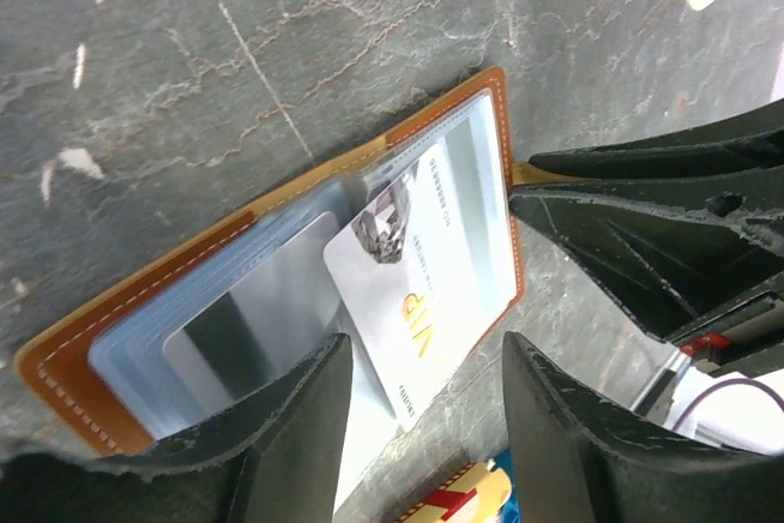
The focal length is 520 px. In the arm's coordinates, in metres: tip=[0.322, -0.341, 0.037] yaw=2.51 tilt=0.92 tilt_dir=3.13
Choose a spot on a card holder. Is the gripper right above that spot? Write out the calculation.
Card holder: at (53, 365)
Where the gripper would land: (385, 326)
Gap right in the image ~ -0.081 m
Gap up in the image ~ 0.020 m, after correcting for the viewing angle (in raw pixels, the point is below the landing spot)
Image right, in the arm's axes = (cos(yaw), sin(yaw)) = (cos(2.51), sin(2.51)) = (-0.807, 0.590)
Image up, in the arm's axes = (-sin(yaw), cos(yaw)) = (-0.590, -0.807)
Move = gap right * image right + gap up * image up = -0.081 * (-0.807, 0.590) + 0.020 * (-0.590, -0.807) = (0.054, -0.064) m
Target = tip + move = (0.322, -0.341) + (0.054, -0.064) = (0.376, -0.405) m
Length of the move = sqrt(0.054**2 + (-0.064)**2) = 0.084 m
Lined up (within 0.02 m)? 0.084 >= 0.02, so no
